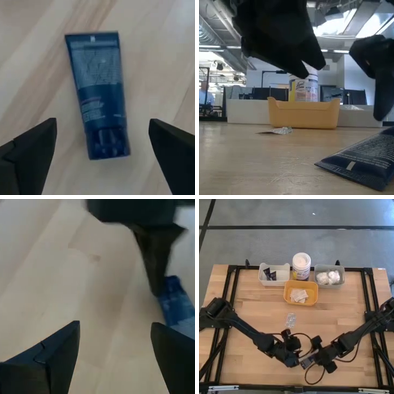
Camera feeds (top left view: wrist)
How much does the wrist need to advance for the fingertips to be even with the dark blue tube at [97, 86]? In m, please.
~0.026 metres
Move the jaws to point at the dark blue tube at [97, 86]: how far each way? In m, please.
Left 0.004 metres, up 0.017 metres
